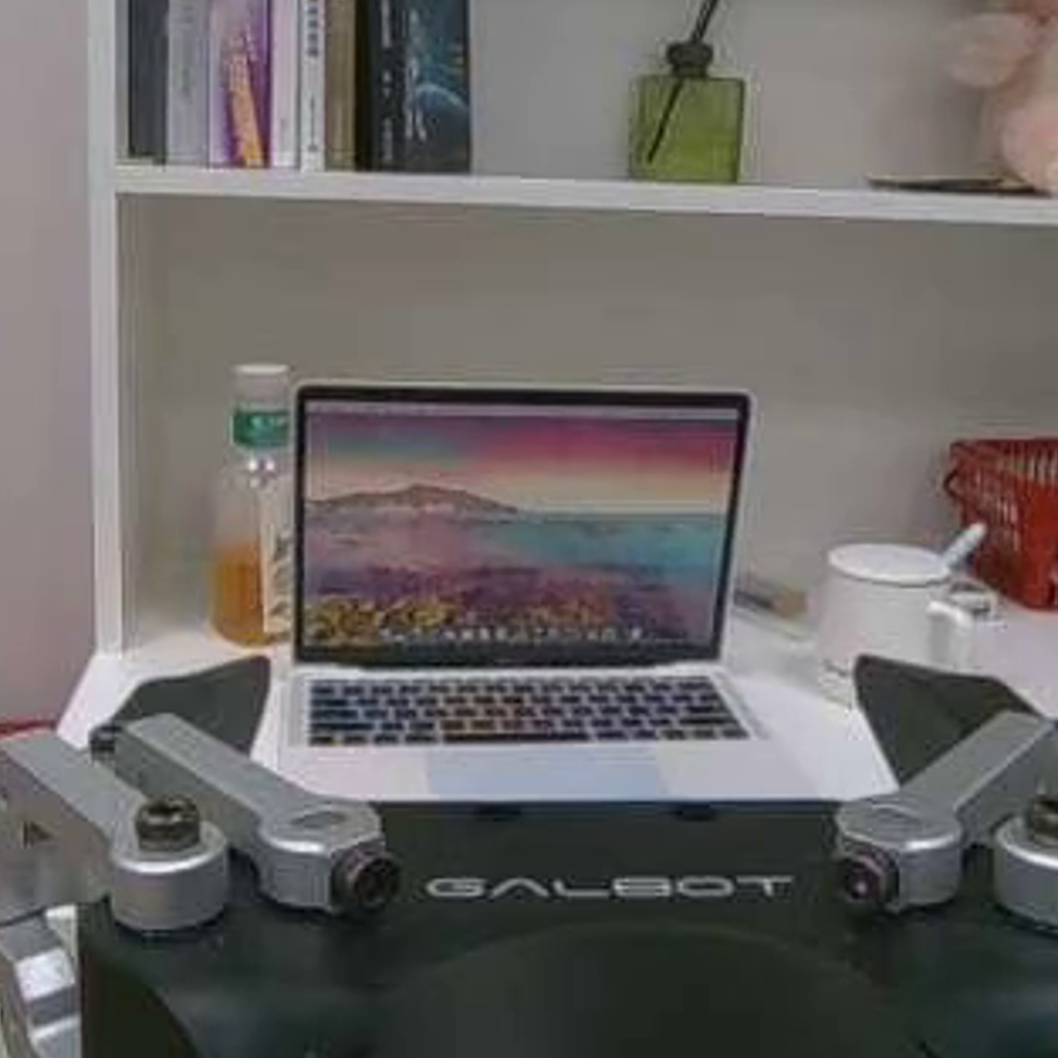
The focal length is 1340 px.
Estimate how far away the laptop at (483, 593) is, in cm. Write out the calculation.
True span ≈ 29.4 cm
Edges: (299, 593), (728, 593)
Span in pixels = 728 - 299 = 429 px
Depth = focal length × true span / span in pixels = 1340 × 29.4 / 429 = 91.8 cm
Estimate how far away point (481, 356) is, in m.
1.18
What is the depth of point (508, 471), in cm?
87.8
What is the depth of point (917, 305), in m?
1.22
